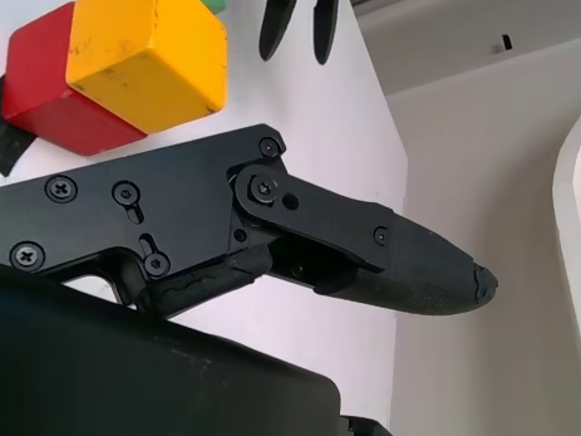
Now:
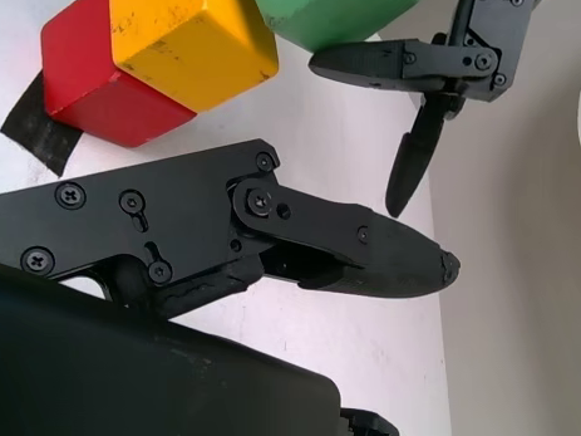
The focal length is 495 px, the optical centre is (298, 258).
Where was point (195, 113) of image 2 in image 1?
[145, 134]
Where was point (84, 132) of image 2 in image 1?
[38, 137]
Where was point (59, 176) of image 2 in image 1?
[6, 175]
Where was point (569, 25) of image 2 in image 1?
[561, 85]
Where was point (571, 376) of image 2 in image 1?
[514, 424]
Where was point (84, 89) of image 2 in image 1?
[38, 100]
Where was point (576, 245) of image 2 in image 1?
[537, 297]
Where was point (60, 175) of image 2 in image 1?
[7, 174]
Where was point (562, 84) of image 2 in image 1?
[547, 140]
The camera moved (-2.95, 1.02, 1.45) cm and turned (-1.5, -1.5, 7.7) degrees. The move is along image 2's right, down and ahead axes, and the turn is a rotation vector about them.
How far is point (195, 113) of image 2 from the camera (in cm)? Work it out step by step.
Match in image 1: (145, 134)
Lens distortion: small
Without the rotation = (145, 134) rotated by (1.5, 1.5, -7.7) degrees = (142, 142)
Parallax in x = 142 − 195 = -53 px
Pixels from centre = 142 − 298 = -156 px
Depth = (focal length × move right − pixels from centre × move ahead) / parallax = (495 × (-2.95) − (-156) × 1.45) / (-53) = (-1460.25 − (-226.2)) / (-53) = -1234.05 / (-53) = 23.3 cm
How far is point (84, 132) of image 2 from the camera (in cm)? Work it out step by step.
Match in image 1: (38, 137)
Lens distortion: small
Without the rotation = (38, 137) rotated by (1.5, 1.5, -7.7) degrees = (38, 160)
Parallax in x = 38 − 84 = -46 px
Pixels from centre = 38 − 298 = -260 px
Depth = (focal length × move right − pixels from centre × move ahead) / parallax = (495 × (-2.95) − (-260) × 1.45) / (-46) = (-1460.25 − (-377)) / (-46) = -1083.25 / (-46) = 23.5 cm
